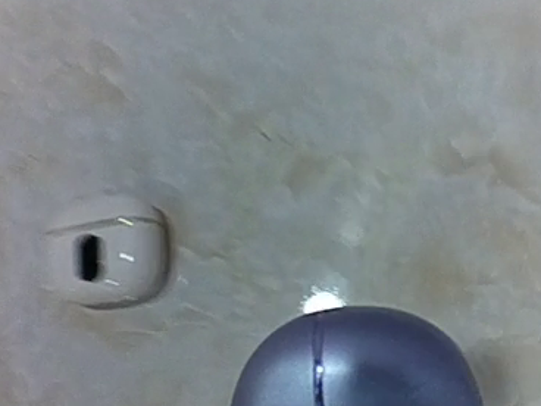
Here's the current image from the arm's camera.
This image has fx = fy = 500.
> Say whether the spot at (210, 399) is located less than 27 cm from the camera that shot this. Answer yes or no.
yes
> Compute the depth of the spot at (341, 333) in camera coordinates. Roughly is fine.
about 8 cm
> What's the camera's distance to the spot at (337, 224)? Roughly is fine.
about 20 cm
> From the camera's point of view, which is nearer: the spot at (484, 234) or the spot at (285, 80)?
the spot at (484, 234)
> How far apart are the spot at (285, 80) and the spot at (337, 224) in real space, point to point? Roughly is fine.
about 7 cm
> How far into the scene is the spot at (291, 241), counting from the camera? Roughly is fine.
about 21 cm
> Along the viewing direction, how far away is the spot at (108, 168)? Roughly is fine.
about 24 cm
